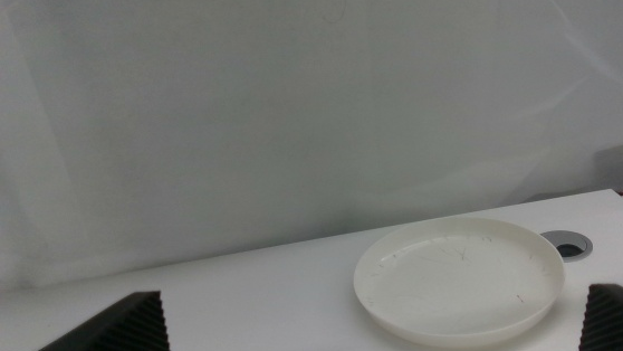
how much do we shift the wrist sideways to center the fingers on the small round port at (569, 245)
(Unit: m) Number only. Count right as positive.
+0.197
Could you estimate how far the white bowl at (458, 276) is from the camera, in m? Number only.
0.460
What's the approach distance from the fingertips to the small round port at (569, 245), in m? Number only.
0.340
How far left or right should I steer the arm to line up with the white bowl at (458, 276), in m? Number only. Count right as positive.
+0.086
